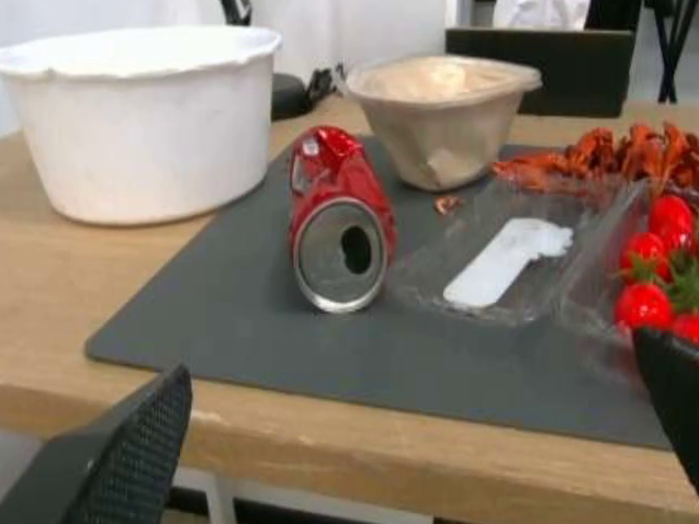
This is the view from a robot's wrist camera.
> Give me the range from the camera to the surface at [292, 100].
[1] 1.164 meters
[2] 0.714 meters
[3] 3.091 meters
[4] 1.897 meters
2
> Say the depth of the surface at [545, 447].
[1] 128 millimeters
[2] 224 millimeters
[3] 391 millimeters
2
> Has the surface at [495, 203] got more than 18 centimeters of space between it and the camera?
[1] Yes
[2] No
1
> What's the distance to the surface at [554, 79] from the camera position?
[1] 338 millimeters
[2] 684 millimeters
2
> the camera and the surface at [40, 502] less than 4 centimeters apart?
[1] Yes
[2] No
2
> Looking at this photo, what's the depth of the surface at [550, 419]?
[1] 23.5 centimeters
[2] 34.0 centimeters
1
